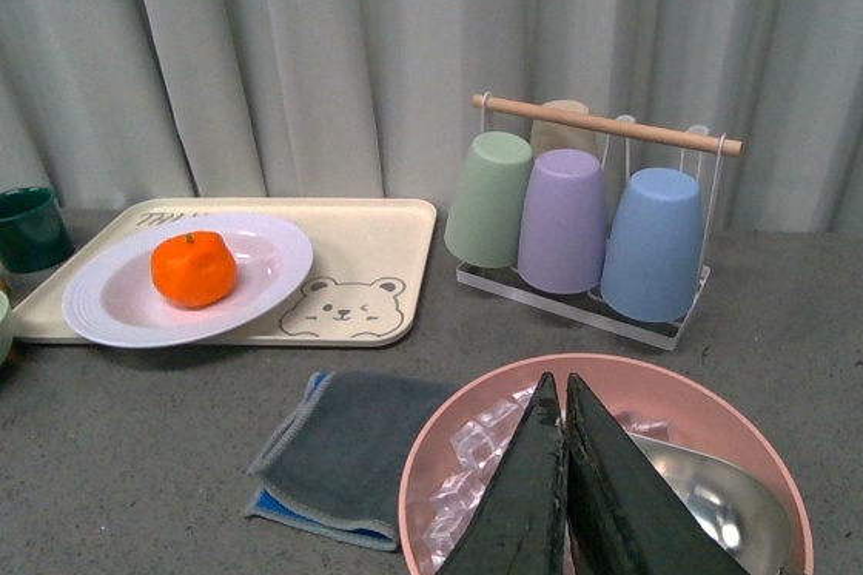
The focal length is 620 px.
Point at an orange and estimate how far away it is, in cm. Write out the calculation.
Location: (193, 265)
Edge pixels: (194, 232), (194, 307)
Apparent size = 307 - 232 = 75 px
Real size ~ 7.3 cm
Distance = focal length * real size / apparent size = 620 * 7.3 / 75 = 60.3 cm
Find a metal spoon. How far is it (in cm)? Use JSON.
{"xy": [731, 504], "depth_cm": 29.9}
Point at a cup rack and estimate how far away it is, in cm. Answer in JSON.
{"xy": [587, 309], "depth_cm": 57.6}
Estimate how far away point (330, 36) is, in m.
0.645
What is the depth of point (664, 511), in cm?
7.0
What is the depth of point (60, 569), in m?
0.375
